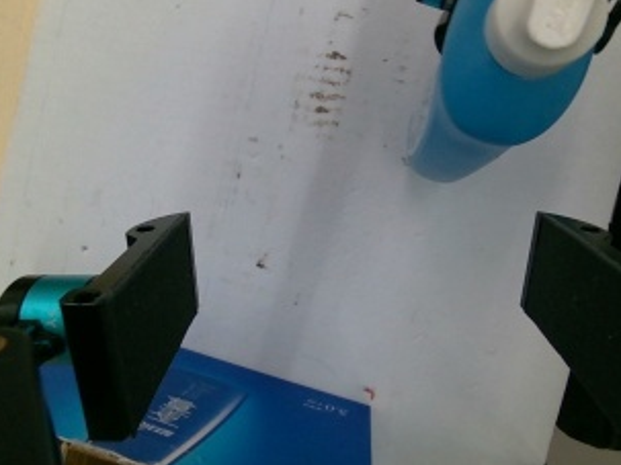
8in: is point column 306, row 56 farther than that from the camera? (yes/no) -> Yes
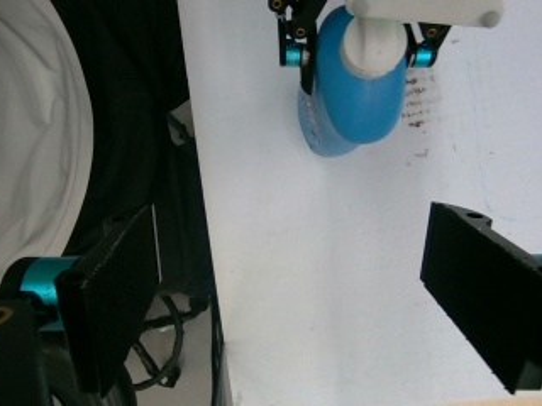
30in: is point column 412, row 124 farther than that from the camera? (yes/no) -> No
